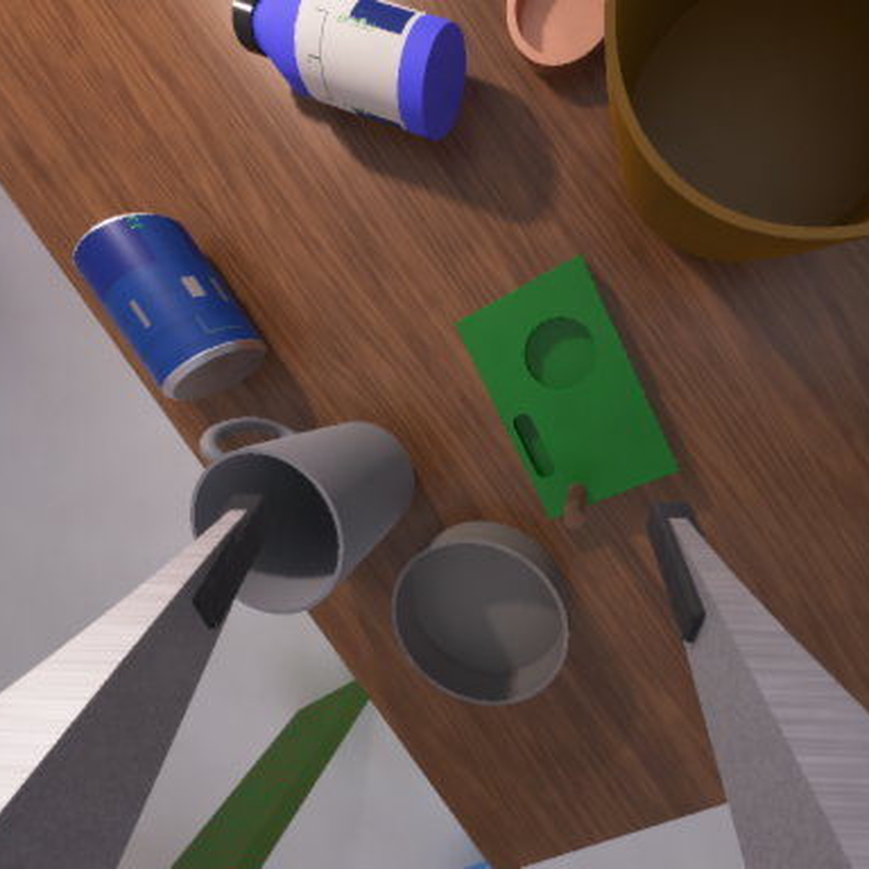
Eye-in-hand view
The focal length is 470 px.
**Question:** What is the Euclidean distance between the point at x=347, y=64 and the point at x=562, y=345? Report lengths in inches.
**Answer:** 7.8 inches

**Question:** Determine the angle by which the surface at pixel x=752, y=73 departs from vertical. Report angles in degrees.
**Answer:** 90 deg

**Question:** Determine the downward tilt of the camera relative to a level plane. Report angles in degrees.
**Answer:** 67 deg

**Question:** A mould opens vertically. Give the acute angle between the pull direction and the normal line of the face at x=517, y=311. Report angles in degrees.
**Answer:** 0 deg

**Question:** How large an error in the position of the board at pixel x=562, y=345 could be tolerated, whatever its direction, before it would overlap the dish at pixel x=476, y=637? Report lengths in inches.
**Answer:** 0.9 inches

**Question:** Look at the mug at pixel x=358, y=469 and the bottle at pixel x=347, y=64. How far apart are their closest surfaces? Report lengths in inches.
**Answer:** 7.4 inches

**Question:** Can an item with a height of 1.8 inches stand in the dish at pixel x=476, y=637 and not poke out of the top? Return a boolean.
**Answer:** False

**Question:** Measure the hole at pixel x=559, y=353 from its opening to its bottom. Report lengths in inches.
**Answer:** 0.4 inches

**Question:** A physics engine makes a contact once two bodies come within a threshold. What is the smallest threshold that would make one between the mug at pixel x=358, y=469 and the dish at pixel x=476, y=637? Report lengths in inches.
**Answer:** 1.0 inches

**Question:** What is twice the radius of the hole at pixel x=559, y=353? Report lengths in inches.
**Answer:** 1.8 inches

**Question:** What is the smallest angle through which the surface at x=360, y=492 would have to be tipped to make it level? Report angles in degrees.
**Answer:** 88 deg

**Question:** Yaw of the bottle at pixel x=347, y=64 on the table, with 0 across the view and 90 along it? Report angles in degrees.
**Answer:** 20 deg

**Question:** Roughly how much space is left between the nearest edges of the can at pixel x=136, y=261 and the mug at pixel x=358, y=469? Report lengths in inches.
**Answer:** 1.5 inches

